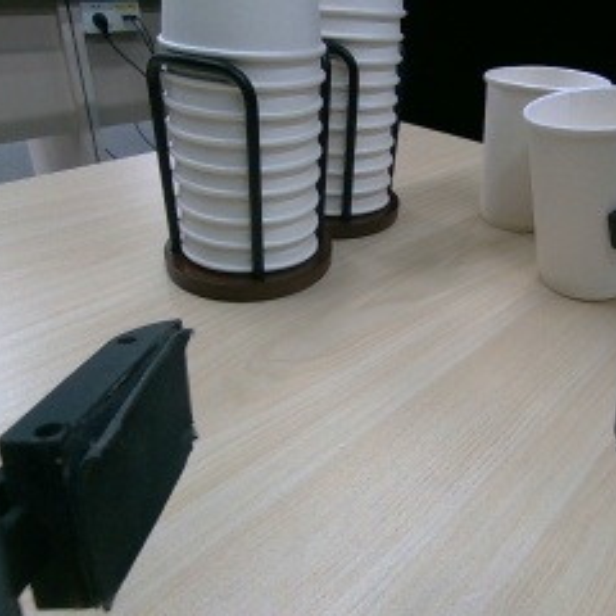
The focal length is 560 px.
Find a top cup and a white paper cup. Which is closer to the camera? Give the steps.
Top cup: at (211, 26), depth ≈ 26.1 cm
White paper cup: at (604, 142), depth ≈ 29.1 cm
Depths: 26.1 < 29.1
Closer to the camera: top cup
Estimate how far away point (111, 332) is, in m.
0.292
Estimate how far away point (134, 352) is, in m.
0.084
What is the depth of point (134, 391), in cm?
7.8
